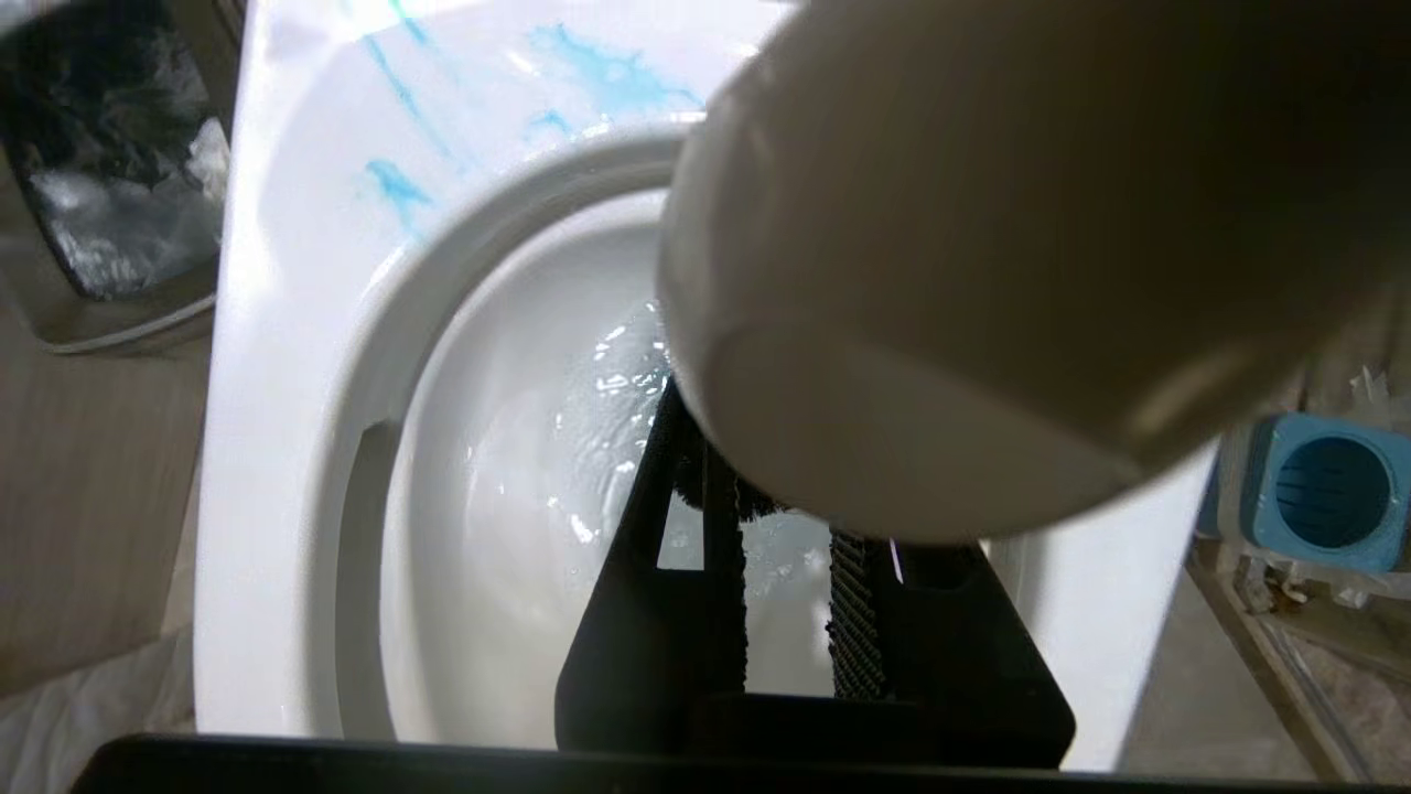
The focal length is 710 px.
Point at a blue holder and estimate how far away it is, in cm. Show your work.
Position in the image: (1329, 467)
Edge pixels: (1314, 561), (1341, 421)
Span in pixels = √((1341 - 1314)² + (561 - 421)²) = 143 px
Actual span ≈ 10.1 cm
Depth = focal length × actual span / span in pixels = 710 × 10.1 / 143 = 50.1 cm
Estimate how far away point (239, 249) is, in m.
0.27
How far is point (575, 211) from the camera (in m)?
0.32
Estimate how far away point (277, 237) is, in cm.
27.0
